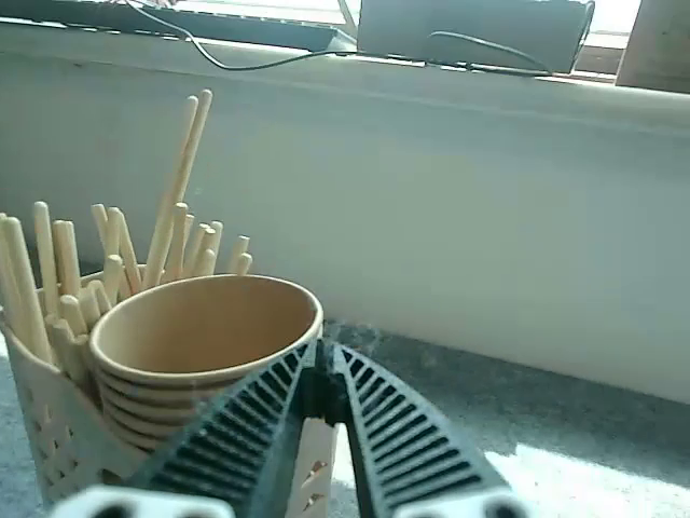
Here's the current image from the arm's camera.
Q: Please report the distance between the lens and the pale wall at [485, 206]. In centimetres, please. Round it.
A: 45 cm
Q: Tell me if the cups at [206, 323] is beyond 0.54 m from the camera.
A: no
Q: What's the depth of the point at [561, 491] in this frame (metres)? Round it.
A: 0.35 m
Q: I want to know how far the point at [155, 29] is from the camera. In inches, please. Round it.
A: 18 in
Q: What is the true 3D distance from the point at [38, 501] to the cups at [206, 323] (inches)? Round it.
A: 7 in
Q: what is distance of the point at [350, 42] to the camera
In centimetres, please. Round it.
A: 44 cm
